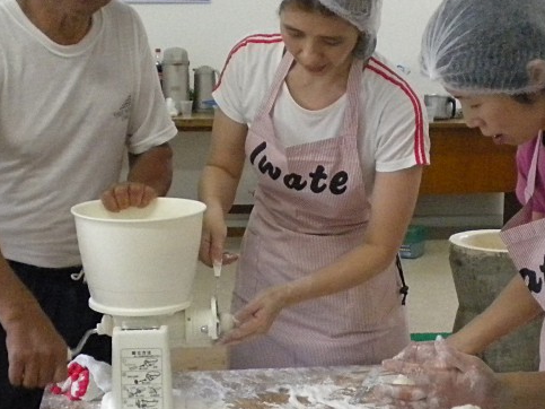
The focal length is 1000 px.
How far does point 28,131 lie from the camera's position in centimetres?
227

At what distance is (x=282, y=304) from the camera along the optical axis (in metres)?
2.20

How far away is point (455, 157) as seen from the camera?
6.54 metres

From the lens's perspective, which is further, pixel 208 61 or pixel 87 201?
pixel 208 61

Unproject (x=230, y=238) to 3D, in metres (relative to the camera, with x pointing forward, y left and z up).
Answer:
(6.83, 0.28, -0.23)

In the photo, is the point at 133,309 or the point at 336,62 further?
the point at 336,62

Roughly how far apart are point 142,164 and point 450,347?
100 cm

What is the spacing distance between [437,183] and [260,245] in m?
4.26

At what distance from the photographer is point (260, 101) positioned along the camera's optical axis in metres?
2.41

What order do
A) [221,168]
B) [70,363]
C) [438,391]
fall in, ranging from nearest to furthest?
[438,391], [70,363], [221,168]

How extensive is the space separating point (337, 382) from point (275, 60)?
797 millimetres

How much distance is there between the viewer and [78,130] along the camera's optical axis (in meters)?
2.34

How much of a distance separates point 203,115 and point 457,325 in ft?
10.9

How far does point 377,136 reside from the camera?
231 cm

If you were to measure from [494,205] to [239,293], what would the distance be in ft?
17.0

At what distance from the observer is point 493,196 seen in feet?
24.1

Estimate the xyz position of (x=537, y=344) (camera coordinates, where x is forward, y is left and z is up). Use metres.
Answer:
(3.48, -0.93, -0.49)

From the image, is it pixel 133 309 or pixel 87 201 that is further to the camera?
pixel 87 201

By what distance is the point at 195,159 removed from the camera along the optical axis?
7063mm

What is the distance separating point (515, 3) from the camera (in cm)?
184

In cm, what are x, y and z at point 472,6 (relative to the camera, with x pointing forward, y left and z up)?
(186, -37, 37)

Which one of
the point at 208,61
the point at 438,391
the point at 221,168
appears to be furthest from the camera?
the point at 208,61

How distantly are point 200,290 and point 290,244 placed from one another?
324 centimetres
